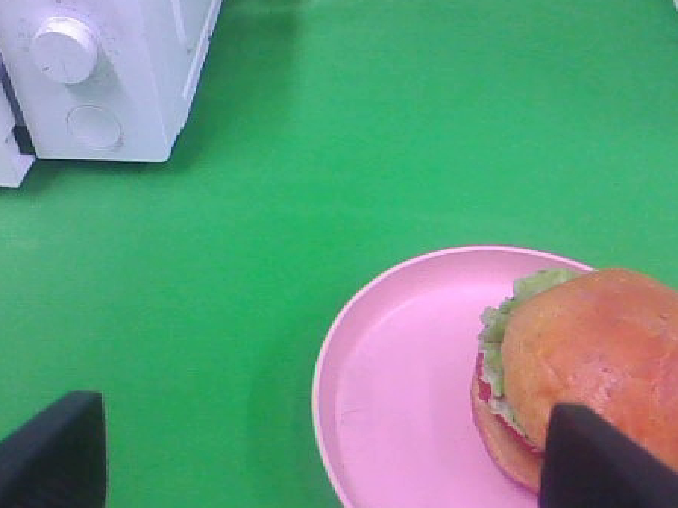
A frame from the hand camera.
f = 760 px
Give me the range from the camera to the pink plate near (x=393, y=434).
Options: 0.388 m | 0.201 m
0.388 m

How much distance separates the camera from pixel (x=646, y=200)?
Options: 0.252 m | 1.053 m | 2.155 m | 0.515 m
0.515 m

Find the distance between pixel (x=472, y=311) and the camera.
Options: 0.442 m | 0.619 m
0.442 m

